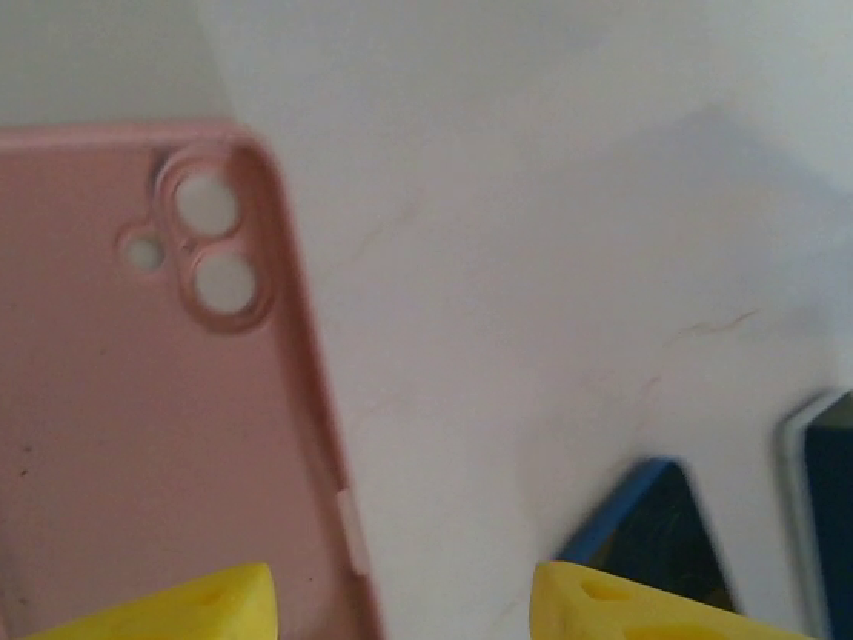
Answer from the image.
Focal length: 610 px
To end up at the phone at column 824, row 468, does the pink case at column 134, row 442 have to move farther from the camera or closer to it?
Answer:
farther
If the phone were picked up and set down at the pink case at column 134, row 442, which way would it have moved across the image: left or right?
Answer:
left
